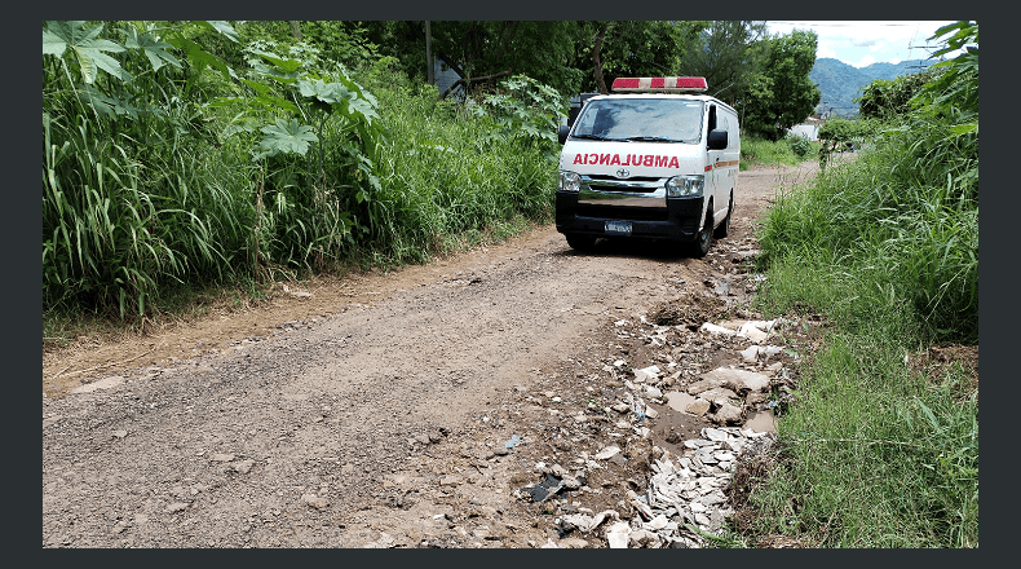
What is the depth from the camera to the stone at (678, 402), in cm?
444.5
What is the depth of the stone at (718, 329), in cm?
582.0
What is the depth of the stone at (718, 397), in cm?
446.9
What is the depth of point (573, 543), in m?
2.877
